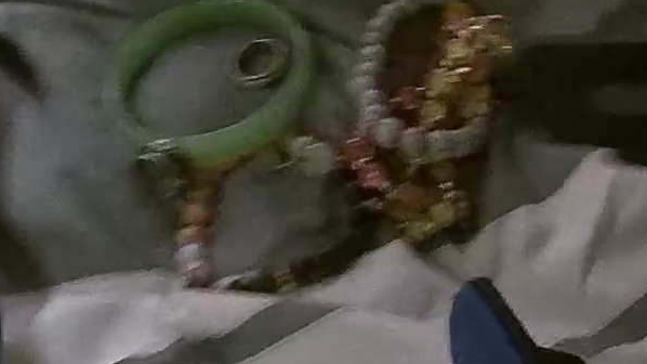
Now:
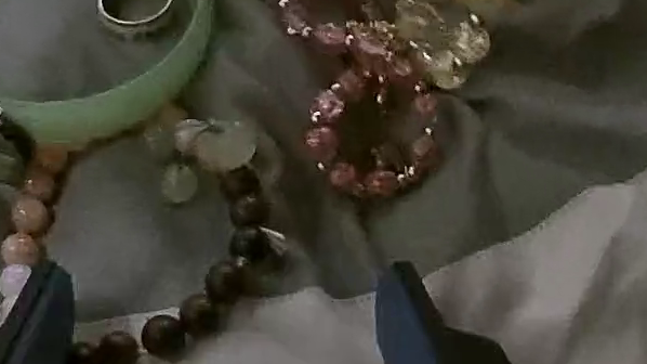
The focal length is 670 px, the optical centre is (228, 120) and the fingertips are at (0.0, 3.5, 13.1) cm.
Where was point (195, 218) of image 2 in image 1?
[314, 201]
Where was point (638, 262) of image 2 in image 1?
[635, 196]
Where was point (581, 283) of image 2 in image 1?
[592, 219]
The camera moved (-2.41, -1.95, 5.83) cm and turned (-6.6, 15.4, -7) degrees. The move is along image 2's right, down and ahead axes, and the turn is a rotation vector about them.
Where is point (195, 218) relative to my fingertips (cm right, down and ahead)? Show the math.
Same point in image 1: (314, 201)
Lens distortion: small
Without the rotation = (314, 201) rotated by (6.6, -15.4, 7) degrees = (127, 122)
Disparity in y = 122 - 218 = -96 px
Pixels from centre = 122 - 120 = 2 px
Depth = (focal length · move down - pixels from centre · move ahead) / disparity = (670 · (-1.95) - 2 · 5.83) / (-96) = (-1306.5 - 11.66) / (-96) = -1318.16 / (-96) = 13.7 cm
Right of the camera = (x - centre x) · depth / focal length = (195 - 228) · 13.7 / 670 = -0.7 cm
Down from the camera = (y - centre y) · depth / focal length = (218 - 120) · 13.7 / 670 = 2.0 cm
From the fingertips = (right, down, depth) - fingertips = (-0.7, 2.0, 13.7) - (0.0, 3.5, 13.1) = (-0.7, -1.5, 0.6) cm
Would the fingertips close on that exact spot? maybe
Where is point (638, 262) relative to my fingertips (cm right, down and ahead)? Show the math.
Same point in image 1: (635, 196)
Lens distortion: large, but it has little effect on this depth
Without the rotation = (635, 196) rotated by (6.6, -15.4, 7) degrees = (410, 147)
Disparity in x = 410 - 638 = -228 px
Pixels from centre = 410 - 228 = 182 px
Depth = (focal length · move right - pixels from centre · move ahead) / disparity = (670 · (-2.41) - 182 · 5.83) / (-228) = (-1614.7 - 1061.06) / (-228) = -2675.76 / (-228) = 11.7 cm
Right of the camera ≈ 8.5 cm
Down from the camera ≈ 2.9 cm
From the fingertips = (right, down, depth) - fingertips = (8.5, 2.9, 11.7) - (0.0, 3.5, 13.1) = (8.5, -0.6, -1.4) cm
Would the fingertips close on that exact spot? no
